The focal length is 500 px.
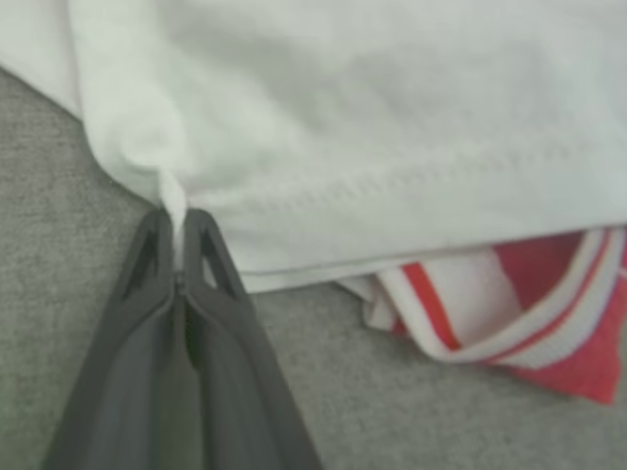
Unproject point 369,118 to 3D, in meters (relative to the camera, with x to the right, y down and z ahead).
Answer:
(0.010, -0.022, 0.096)

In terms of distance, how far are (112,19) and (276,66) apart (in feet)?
0.120

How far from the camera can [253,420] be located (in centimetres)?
6.4

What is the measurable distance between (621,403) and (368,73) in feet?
0.303

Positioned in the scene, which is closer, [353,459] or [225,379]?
[225,379]

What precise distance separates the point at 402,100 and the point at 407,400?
0.188 feet

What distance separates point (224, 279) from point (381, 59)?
4.9cm

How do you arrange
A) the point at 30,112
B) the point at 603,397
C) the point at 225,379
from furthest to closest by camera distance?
the point at 603,397
the point at 30,112
the point at 225,379

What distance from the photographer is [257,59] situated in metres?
0.093

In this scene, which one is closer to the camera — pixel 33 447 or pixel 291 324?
pixel 33 447

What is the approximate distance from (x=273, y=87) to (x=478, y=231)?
46mm

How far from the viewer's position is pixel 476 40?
0.095 m

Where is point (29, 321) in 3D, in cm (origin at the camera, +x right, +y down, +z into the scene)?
(-4.9, 1.6, 7.9)

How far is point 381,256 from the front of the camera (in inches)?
3.82

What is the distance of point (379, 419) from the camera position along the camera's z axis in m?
0.101

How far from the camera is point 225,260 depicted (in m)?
0.086

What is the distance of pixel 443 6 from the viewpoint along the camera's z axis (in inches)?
3.76

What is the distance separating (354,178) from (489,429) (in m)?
0.057

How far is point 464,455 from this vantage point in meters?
0.107

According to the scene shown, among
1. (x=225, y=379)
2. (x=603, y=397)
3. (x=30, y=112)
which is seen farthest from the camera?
(x=603, y=397)

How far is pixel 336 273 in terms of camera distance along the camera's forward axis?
0.099m

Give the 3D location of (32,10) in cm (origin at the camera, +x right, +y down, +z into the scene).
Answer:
(-5.9, -4.9, 9.2)

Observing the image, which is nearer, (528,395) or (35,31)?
(35,31)
